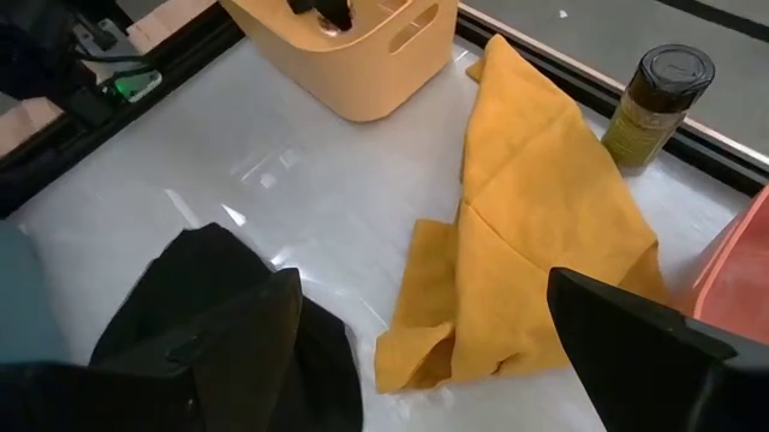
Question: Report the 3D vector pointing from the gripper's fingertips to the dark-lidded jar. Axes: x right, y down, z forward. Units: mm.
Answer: 171, -96, 151

